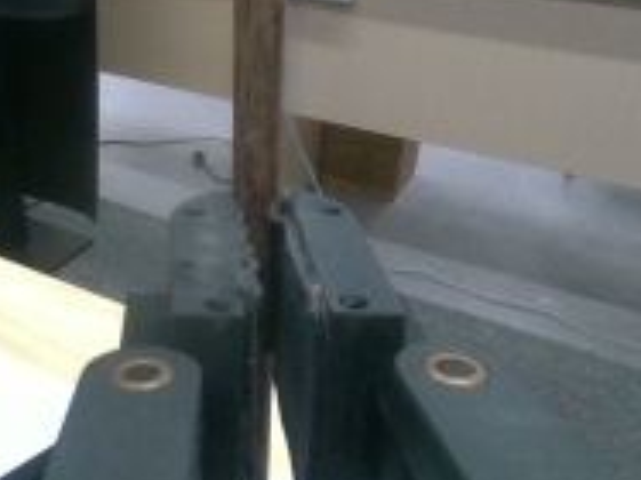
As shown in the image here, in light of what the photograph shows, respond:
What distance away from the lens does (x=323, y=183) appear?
213.6 centimetres

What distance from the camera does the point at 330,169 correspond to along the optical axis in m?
2.112

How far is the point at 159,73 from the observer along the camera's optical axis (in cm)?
177.9

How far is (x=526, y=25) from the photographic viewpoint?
1.404 meters

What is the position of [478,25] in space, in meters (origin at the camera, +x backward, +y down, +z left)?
(-1.433, -0.398, -0.285)

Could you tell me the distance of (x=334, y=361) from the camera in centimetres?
7.7

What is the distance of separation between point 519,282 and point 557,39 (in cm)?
60.4

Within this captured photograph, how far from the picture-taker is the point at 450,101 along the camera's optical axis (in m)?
1.529

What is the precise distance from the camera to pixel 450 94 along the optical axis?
4.998 feet

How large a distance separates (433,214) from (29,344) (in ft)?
5.515

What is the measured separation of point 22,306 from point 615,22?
119.3cm

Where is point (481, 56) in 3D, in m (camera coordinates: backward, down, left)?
(-1.461, -0.347, -0.296)

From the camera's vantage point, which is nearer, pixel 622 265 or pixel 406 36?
pixel 406 36

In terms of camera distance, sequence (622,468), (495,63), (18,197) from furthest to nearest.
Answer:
(18,197)
(495,63)
(622,468)

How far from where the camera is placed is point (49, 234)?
5.598 ft

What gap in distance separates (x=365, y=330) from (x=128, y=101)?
265.6 cm

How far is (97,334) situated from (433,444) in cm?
41.7

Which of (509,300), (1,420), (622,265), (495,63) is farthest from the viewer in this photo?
(622,265)

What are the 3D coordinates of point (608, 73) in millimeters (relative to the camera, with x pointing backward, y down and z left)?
(-1398, -294, -495)

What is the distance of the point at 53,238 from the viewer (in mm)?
1699

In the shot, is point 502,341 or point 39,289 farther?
point 502,341

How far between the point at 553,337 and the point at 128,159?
48.92 inches

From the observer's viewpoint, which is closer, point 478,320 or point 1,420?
point 1,420
